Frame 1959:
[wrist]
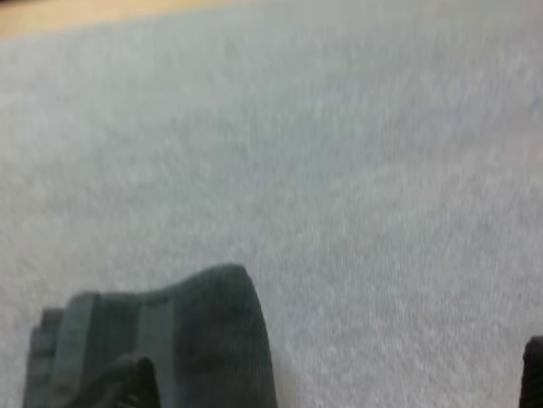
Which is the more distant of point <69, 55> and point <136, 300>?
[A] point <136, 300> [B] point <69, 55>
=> B
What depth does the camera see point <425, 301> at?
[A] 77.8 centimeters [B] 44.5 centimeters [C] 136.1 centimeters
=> B
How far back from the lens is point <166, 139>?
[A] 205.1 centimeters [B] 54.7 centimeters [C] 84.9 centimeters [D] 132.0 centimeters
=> B
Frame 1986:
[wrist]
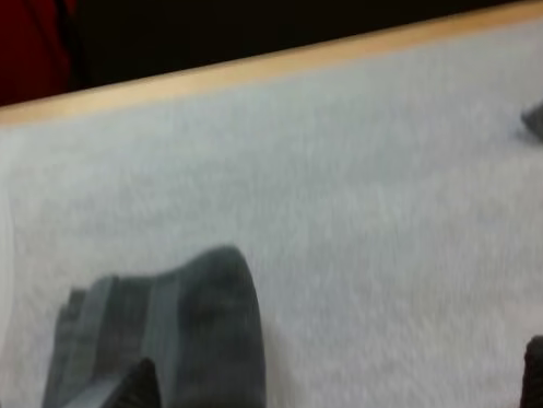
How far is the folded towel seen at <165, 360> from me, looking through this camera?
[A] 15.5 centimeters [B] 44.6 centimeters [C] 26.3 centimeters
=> B
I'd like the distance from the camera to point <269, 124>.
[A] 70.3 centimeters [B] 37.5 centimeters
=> A
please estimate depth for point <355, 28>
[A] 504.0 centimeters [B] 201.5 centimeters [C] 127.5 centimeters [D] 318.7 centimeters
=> C
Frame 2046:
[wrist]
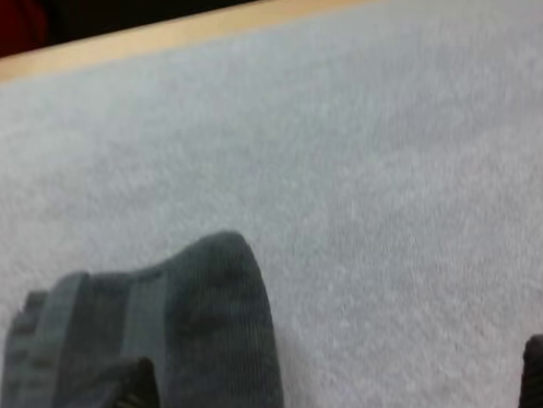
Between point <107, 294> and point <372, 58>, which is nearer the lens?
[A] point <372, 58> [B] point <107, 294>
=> B
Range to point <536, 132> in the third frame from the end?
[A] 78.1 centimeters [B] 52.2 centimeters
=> B
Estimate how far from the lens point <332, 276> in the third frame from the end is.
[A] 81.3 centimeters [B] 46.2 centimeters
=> B
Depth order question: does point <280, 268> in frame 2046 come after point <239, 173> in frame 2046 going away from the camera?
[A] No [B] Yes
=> A
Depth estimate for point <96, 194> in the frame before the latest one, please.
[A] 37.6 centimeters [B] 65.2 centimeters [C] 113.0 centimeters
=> B
